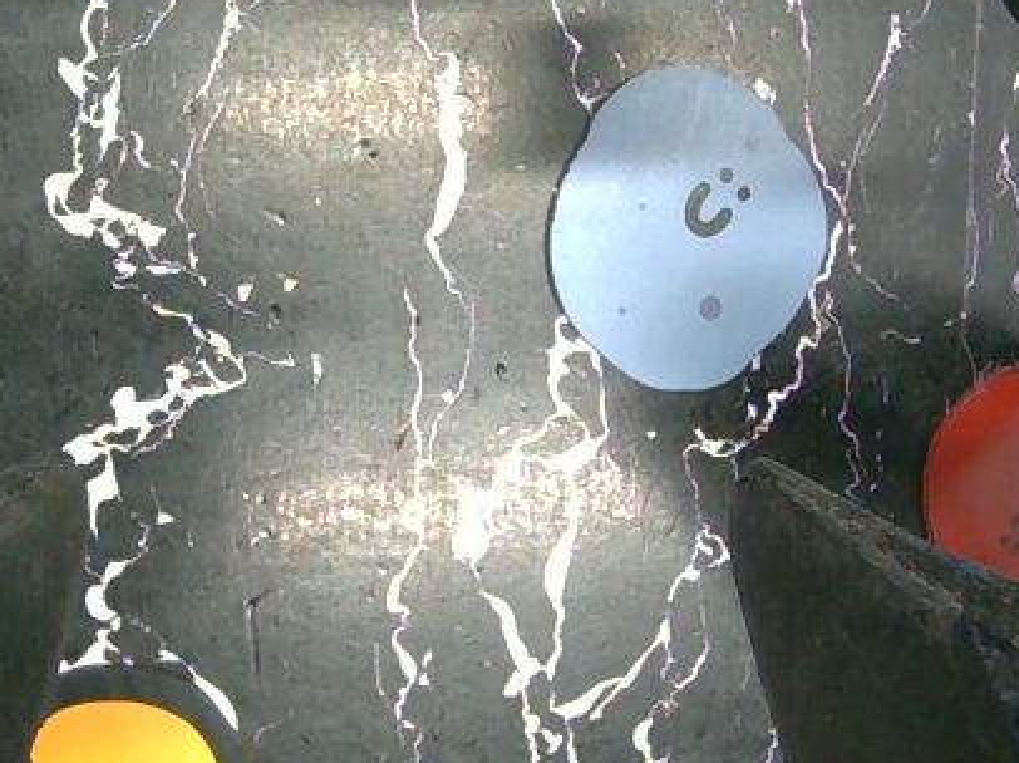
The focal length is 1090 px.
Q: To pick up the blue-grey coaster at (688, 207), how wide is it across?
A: 8 cm
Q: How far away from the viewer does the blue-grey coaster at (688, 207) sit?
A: 30 cm
